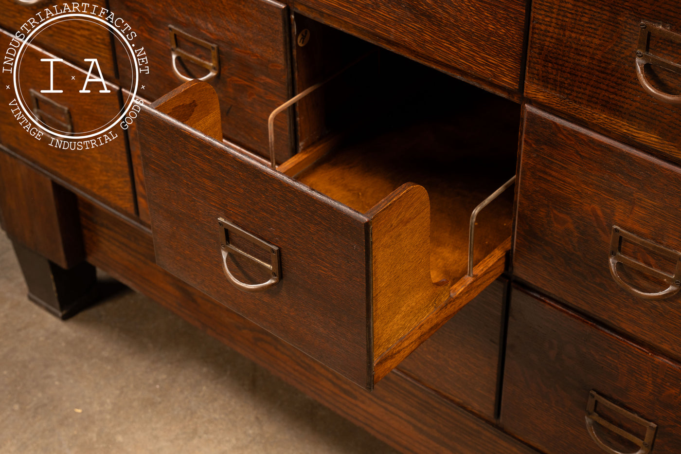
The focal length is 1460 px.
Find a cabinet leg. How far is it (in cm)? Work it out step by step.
Location: (56, 283)
Opposite edges: (12, 245), (91, 302)
Size in pixels = sqrt((91 - 12)**2 + (302 - 245)**2) = 97 px
Actual size ~ 11.0 cm
Depth = focal length * actual size / size in pixels = 1460 * 11.0 / 97 = 165.6 cm
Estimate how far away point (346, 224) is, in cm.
94.8
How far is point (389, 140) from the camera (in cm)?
124.9
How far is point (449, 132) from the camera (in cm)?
126.5
